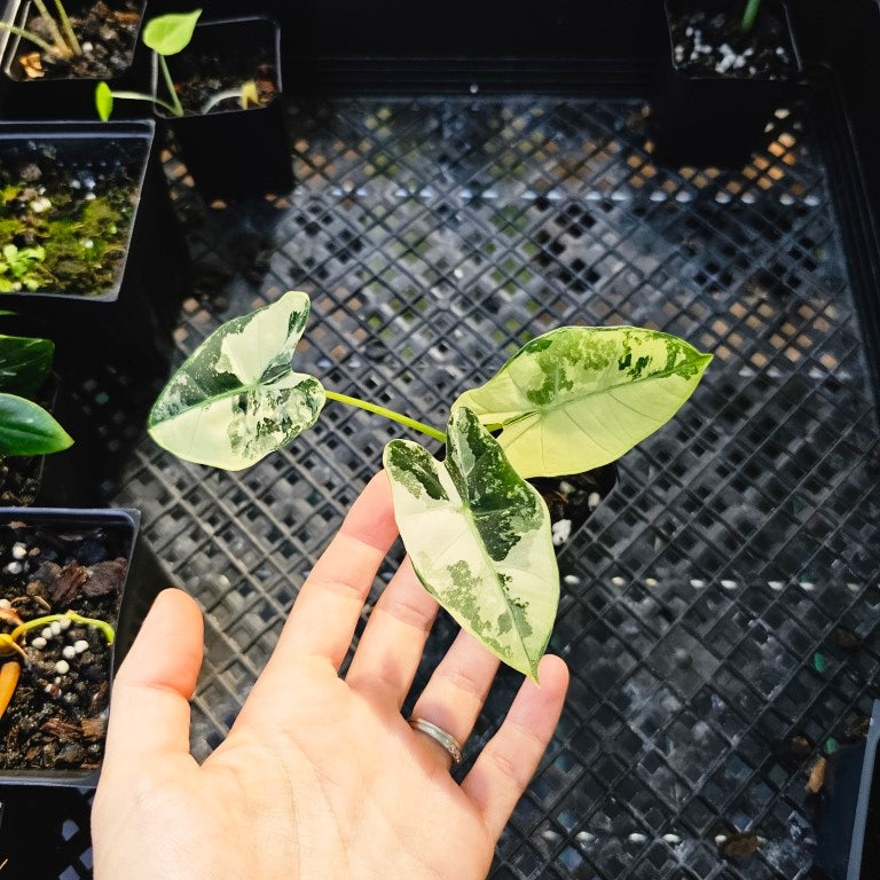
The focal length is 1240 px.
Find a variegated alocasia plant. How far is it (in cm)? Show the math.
Pixel: (474, 474)
Edge pixels: (154, 406), (662, 424)
Size in pixels = √((662 - 154)² + (424 - 406)²) = 508 px
Actual size ≈ 16.9 cm
Distance = focal length · actual size / size in pixels = 1240 · 16.9 / 508 = 41.3 cm
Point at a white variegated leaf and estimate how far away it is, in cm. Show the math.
Pixel: (478, 539)
Edge pixels: (407, 440), (535, 676)
Size in pixels = √((535 - 407)² + (676 - 440)²) = 268 px
Actual size ≈ 8.6 cm
Distance = focal length · actual size / size in pixels = 1240 · 8.6 / 268 = 39.8 cm
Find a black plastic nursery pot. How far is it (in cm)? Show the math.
Pixel: (230, 126)
Edge pixels: (221, 21), (240, 195)
Size in pixels = √((240 - 221)² + (195 - 21)²) = 175 px
Actual size ≈ 8.1 cm
Distance = focal length · actual size / size in pixels = 1240 · 8.1 / 175 = 57.4 cm
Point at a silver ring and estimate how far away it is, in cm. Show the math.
Pixel: (439, 737)
Edge pixels: (413, 716), (461, 755)
Size in pixels = √((461 - 413)² + (755 - 716)²) = 62 px
Actual size ≈ 2.4 cm
Distance = focal length · actual size / size in pixels = 1240 · 2.4 / 62 = 48.0 cm
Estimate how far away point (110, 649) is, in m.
0.474
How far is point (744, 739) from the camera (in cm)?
49.9
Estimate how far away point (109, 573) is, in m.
0.478
